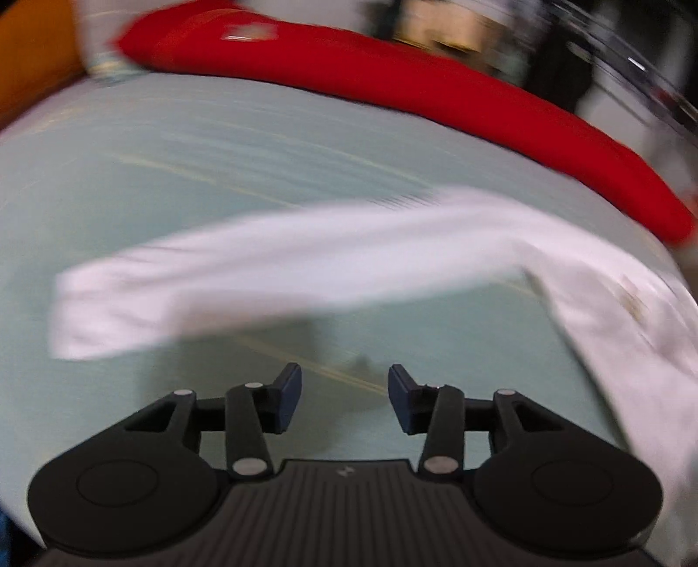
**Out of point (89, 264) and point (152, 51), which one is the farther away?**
Point (152, 51).

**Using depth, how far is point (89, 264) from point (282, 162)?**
224 mm.

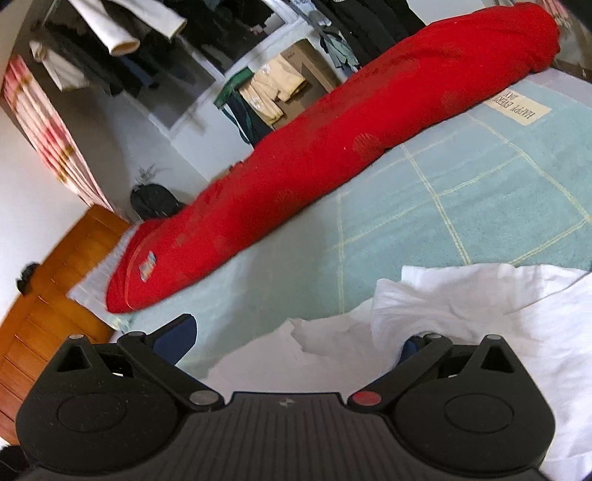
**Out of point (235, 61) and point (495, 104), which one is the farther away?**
Point (235, 61).

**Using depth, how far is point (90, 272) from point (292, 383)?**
1288 mm.

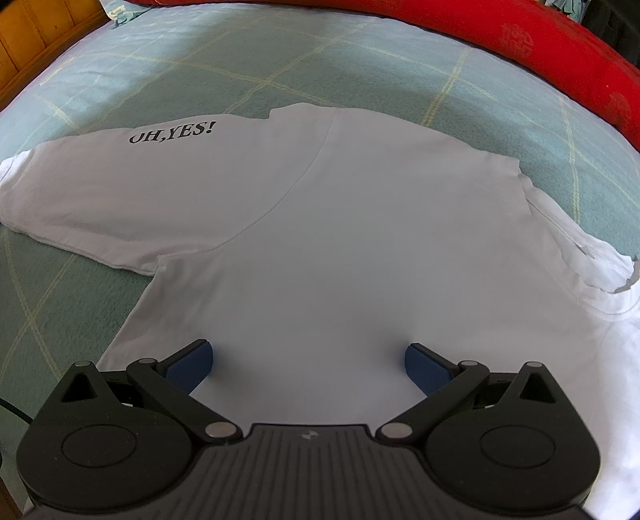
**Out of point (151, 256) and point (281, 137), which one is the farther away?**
Point (281, 137).

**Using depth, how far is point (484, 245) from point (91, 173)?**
317 mm.

